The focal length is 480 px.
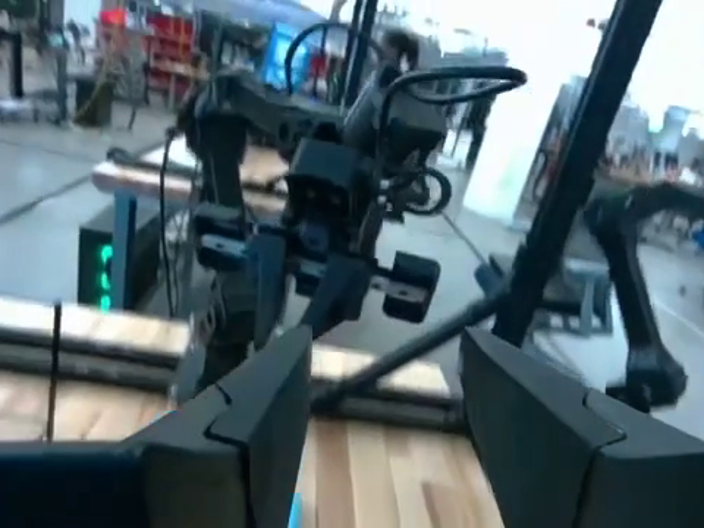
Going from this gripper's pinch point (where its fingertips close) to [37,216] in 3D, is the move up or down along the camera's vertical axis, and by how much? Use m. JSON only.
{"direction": "up", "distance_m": 0.335}

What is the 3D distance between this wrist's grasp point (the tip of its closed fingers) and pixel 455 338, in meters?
0.557

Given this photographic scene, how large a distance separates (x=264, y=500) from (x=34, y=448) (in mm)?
44

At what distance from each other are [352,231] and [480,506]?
41.4cm

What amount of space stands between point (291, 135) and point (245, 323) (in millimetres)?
266

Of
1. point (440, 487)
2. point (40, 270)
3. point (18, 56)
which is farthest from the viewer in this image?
point (18, 56)

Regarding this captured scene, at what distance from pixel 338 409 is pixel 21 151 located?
487.4cm

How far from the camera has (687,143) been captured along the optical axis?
436.9cm

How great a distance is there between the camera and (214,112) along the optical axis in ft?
1.621

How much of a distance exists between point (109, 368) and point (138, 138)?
458.8 centimetres

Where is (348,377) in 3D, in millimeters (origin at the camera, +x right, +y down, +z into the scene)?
(-5, 162, 675)

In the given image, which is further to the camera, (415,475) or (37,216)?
(37,216)

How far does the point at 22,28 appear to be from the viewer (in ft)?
14.046

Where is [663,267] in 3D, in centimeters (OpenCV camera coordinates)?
(336.3, 3.9, 509.1)

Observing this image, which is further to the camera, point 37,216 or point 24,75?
point 24,75

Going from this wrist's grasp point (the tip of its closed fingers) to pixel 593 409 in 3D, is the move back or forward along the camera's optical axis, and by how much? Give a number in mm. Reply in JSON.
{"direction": "back", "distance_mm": 43}

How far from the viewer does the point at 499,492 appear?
0.280 feet

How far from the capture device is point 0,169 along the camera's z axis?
3780 mm

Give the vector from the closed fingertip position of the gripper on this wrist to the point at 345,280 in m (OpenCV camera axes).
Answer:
(-0.015, -0.007, 0.248)

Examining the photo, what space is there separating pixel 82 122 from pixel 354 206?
16.908 ft

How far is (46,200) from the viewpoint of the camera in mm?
3417

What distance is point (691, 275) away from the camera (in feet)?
16.645

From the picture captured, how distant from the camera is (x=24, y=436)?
0.463m

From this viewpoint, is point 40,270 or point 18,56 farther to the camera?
point 18,56

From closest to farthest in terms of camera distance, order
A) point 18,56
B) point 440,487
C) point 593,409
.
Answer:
point 593,409 < point 440,487 < point 18,56

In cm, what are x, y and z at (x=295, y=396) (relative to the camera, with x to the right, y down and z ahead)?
(-1.1, 2.5, 8.9)

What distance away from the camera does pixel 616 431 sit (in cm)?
6.0
